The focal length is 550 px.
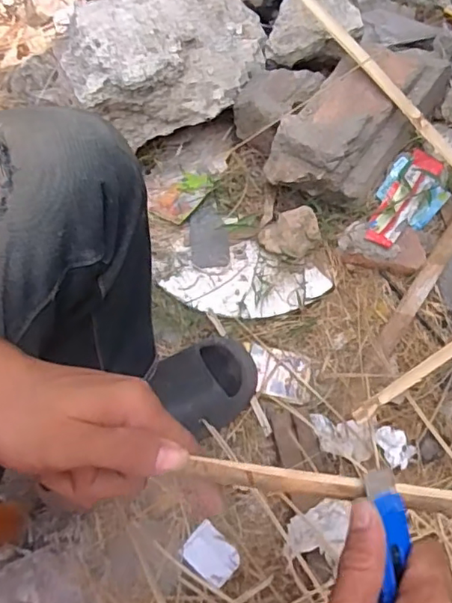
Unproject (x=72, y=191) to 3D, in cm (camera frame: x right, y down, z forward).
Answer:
(-10.5, -8.1, 39.6)

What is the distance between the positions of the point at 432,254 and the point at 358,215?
13.7cm

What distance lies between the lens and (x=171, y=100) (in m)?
0.832

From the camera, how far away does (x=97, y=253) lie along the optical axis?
0.428 meters

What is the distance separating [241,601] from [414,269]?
506mm

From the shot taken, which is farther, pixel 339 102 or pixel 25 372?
pixel 339 102

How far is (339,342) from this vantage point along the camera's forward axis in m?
0.847

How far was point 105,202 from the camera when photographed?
41.3 centimetres

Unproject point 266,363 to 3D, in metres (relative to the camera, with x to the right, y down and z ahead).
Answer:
(0.065, 0.086, 0.836)

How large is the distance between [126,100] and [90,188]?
1.502 ft

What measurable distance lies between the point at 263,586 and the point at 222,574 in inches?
2.01

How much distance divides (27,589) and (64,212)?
1.751 feet

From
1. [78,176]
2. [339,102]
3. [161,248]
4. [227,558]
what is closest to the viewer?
[78,176]

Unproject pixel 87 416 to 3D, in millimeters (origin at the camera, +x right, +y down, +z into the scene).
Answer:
(-72, 59, 321)

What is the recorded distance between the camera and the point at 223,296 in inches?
34.21

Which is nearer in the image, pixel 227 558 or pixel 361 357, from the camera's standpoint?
pixel 227 558

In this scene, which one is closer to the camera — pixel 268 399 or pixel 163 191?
pixel 268 399

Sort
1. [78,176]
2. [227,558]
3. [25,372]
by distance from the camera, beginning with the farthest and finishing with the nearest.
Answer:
[227,558]
[78,176]
[25,372]

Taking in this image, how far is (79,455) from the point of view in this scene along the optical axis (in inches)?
12.38

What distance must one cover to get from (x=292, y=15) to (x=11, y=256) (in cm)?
72.0

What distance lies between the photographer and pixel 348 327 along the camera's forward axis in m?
0.845

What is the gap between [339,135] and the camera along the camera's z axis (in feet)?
2.534

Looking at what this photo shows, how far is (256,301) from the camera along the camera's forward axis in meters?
0.857
